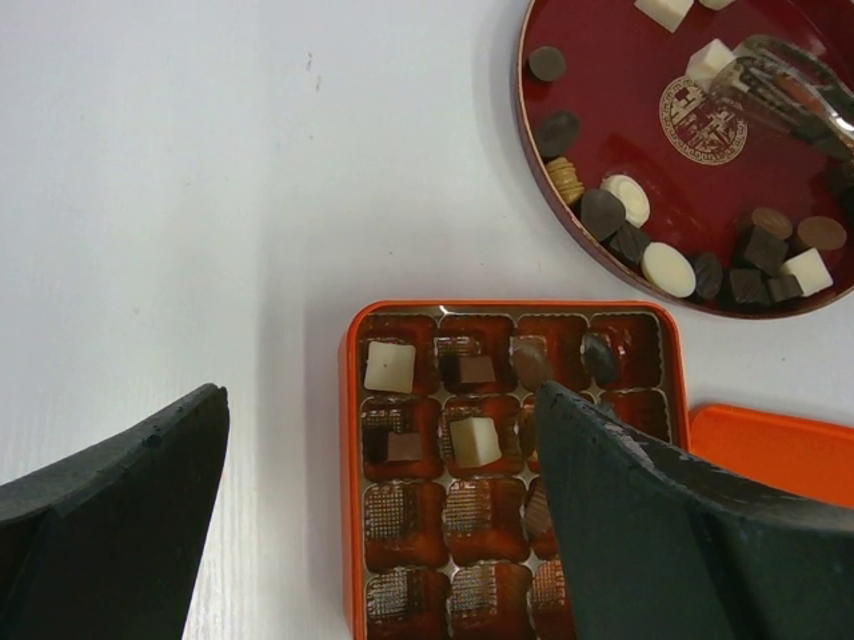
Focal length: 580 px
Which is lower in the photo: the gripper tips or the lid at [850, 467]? In the photo, the lid at [850, 467] appears lower than the gripper tips.
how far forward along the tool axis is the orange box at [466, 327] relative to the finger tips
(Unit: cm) The orange box at [466, 327] is 11.9 cm ahead.
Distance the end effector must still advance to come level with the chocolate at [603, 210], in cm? Roughly 20.4 cm ahead of the tips.
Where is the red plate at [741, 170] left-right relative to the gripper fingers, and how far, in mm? Probably 256 mm to the right.
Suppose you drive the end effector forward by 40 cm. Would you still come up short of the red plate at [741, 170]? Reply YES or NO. NO
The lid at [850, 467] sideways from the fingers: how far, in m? 0.313 m to the right.
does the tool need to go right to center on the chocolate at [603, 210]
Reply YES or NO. YES
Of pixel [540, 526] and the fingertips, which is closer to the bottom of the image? Pixel [540, 526] is nearer the bottom of the image than the fingertips.
